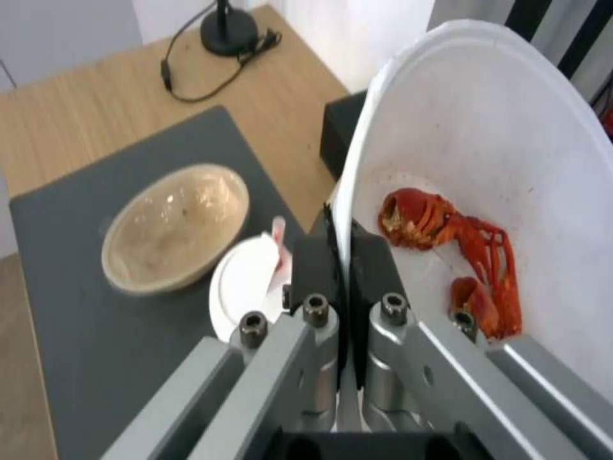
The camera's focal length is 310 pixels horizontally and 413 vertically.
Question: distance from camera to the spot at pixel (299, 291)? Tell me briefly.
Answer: 9.8 centimeters or so.

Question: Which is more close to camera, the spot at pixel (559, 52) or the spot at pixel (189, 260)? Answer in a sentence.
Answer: It's the spot at pixel (189, 260).

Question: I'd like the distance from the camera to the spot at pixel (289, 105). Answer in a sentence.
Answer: The spot at pixel (289, 105) sits about 70.7 centimeters away.

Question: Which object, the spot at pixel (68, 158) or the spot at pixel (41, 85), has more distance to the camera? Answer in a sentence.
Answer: The spot at pixel (41, 85) is the farther one.

